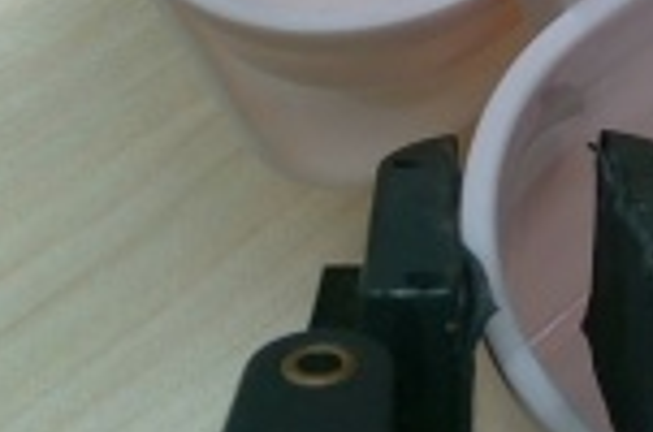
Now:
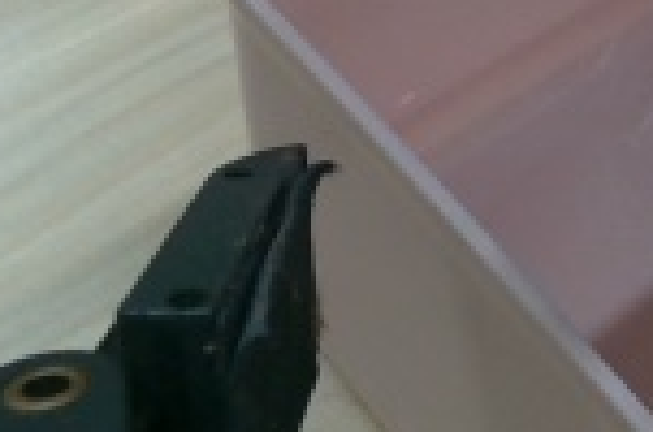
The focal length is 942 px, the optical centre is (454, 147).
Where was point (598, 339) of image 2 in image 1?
out of view
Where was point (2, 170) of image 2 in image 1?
[124, 218]
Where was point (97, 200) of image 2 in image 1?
[238, 254]
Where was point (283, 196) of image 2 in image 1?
on the gripper
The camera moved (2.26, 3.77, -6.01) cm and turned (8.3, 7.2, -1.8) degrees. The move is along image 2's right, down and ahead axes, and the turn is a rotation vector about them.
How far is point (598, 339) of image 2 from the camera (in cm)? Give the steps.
Match in image 1: out of view, so can't triangulate
Depth by eye ≈ 25.0 cm
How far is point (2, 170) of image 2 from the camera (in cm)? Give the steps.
Match in image 1: (124, 218)
Lens distortion: small
With the camera's turn undone = (124, 218) rotated by (-8.3, -7.2, 1.8) degrees = (-30, 353)
Parallax in y = 353 - 170 = 183 px
Pixels from centre = 353 - 147 = 206 px
Depth = (focal length · move down - pixels from centre · move ahead) / parallax = (942 · 3.77 - 206 · (-6.01)) / 183 = (3551.34 - (-1238.06)) / 183 = 4789.4 / 183 = 26.2 cm
